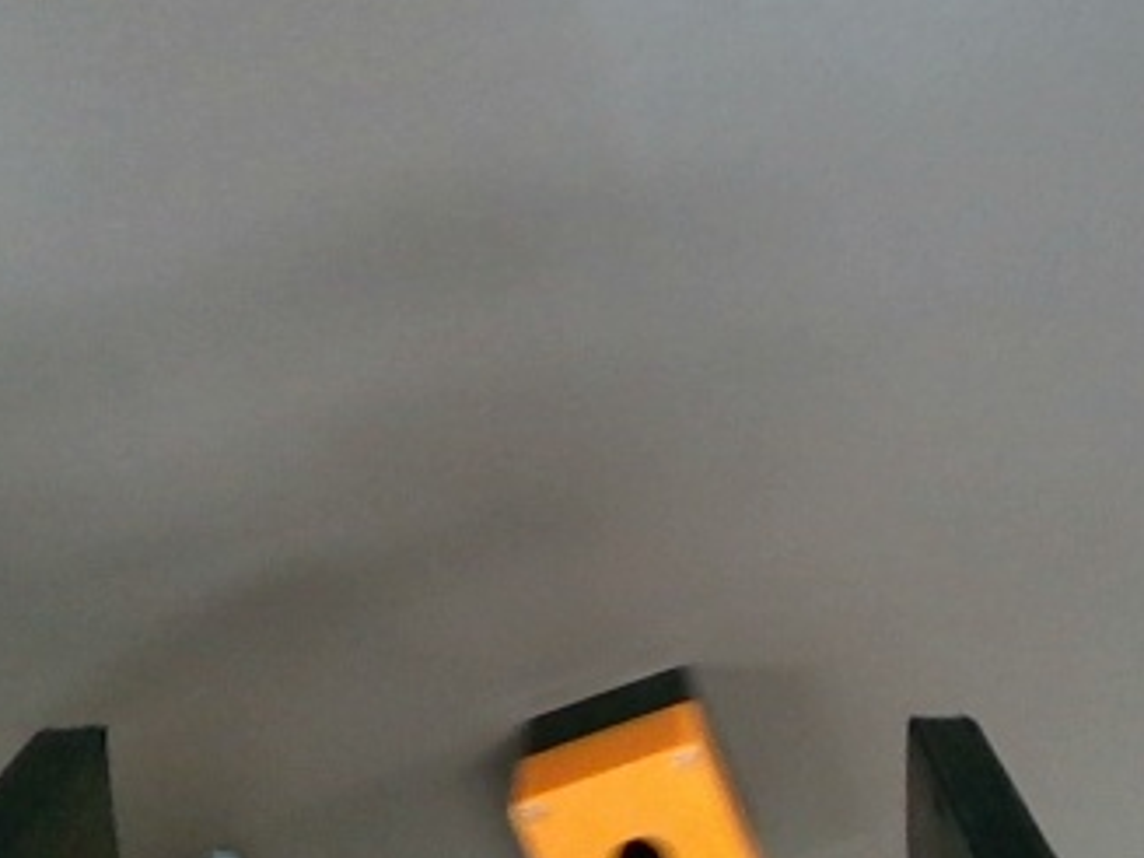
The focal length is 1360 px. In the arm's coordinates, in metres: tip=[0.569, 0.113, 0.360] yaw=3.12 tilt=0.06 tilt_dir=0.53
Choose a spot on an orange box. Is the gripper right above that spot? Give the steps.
Orange box: pixel (634, 828)
Where the gripper would land: (611, 269)
Gap right in the image ≈ 0.009 m
Gap up in the image ≈ -0.198 m
Image right, in the arm's axes = (cos(yaw), sin(yaw)) = (cos(3.12), sin(3.12)) = (-1.000, 0.022)
Image up, in the arm's axes = (-sin(yaw), cos(yaw)) = (-0.022, -1.000)
Move = gap right * image right + gap up * image up = 0.009 * (-1.000, 0.022) + (-0.198) * (-0.022, -1.000) = (-0.005, 0.198) m
Target = tip + move = (0.569, 0.113) + (-0.005, 0.198) = (0.564, 0.311) m
Length of the move = sqrt((-0.005)^2 + 0.198^2) = 0.198 m
Lined up (within 0.02 m)? 0.198 >= 0.02, so no
